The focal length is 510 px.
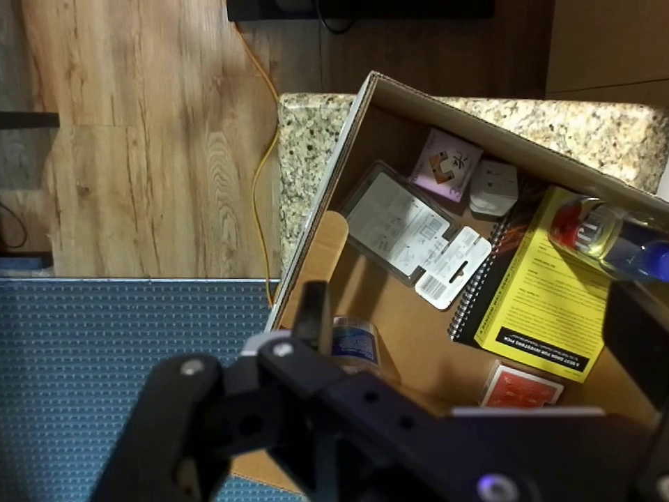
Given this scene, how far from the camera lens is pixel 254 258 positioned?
5.086 ft

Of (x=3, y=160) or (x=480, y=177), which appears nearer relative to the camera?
(x=480, y=177)

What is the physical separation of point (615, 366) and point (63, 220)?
1480 millimetres

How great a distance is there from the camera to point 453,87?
139.2 cm

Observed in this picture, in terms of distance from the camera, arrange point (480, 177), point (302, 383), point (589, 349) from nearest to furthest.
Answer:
point (302, 383)
point (480, 177)
point (589, 349)

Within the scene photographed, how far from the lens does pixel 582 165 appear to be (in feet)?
1.133

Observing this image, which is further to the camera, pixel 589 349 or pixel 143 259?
pixel 143 259

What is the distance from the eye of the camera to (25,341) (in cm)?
161.6

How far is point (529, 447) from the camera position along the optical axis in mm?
86

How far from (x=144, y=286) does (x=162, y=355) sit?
0.744 ft

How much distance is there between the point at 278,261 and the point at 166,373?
1448 mm

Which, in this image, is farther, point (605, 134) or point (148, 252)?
point (148, 252)

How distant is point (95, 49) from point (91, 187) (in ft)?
1.213

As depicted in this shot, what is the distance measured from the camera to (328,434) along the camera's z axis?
94 millimetres

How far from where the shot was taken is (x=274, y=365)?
0.111 metres

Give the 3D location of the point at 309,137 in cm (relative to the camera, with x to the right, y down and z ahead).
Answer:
(-2.8, -13.0, 59.2)

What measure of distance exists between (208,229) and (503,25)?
39.43 inches

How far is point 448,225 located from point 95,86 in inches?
47.99

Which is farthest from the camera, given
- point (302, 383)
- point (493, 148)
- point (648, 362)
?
point (493, 148)

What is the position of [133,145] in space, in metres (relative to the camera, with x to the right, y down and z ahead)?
(-0.557, -0.294, 1.474)

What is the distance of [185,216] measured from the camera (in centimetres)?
152.4

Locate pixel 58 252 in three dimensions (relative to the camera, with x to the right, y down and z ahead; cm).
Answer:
(-80.0, 0.3, 155.7)

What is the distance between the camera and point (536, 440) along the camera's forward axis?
0.286ft
